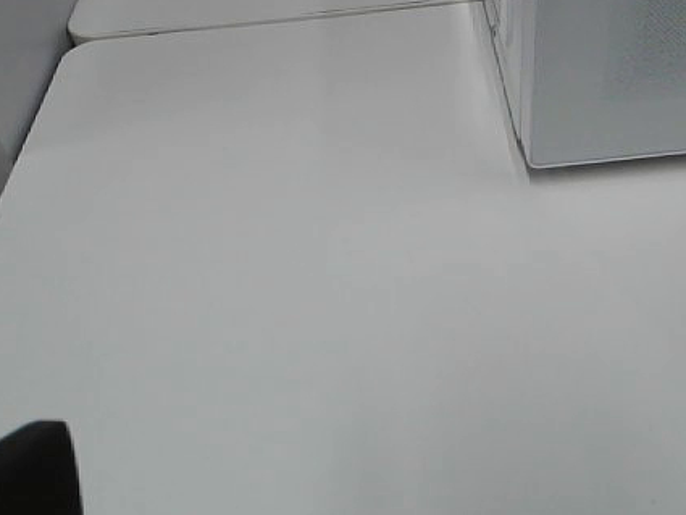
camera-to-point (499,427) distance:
16.0 in
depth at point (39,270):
21.0 in
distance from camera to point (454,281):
18.9 in
